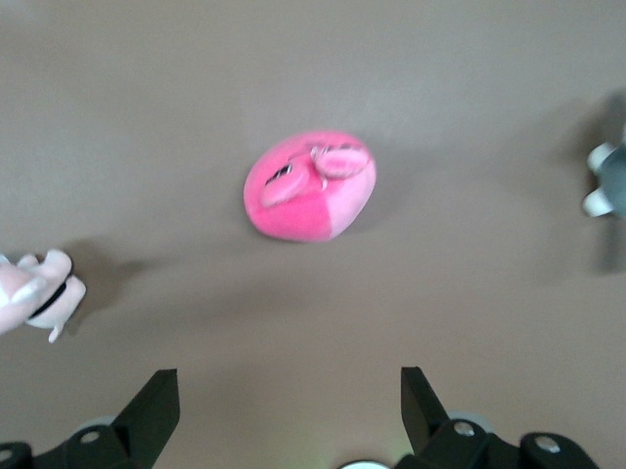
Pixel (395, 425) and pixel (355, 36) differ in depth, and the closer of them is pixel (355, 36).
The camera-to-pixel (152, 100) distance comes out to 22.8 inches.
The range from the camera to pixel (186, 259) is 24.4 inches.
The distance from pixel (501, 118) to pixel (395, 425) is 21.6 inches.
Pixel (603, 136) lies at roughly 23.3 inches from the camera.
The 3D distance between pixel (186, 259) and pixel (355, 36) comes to 17.3 inches.
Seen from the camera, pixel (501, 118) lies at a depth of 23.1 inches.
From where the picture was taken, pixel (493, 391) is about 26.2 inches away.
